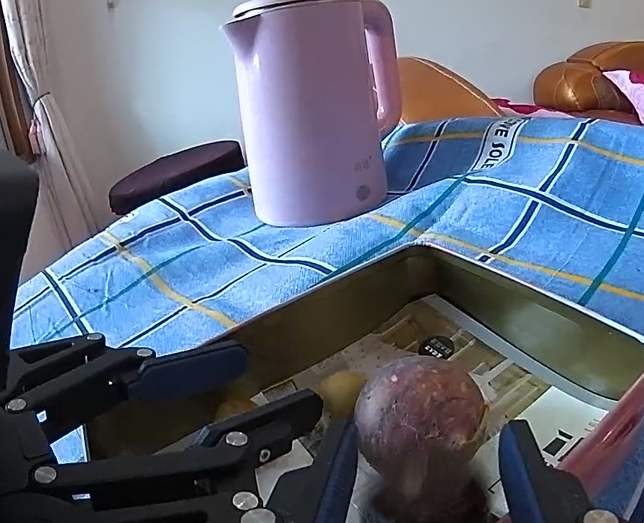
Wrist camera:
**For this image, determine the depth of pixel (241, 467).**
122 millimetres

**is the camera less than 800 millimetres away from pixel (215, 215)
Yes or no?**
yes

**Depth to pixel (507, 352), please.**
214 millimetres

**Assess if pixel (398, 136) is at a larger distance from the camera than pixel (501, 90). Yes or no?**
no

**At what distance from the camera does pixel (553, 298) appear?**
176 millimetres

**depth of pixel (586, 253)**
284 millimetres

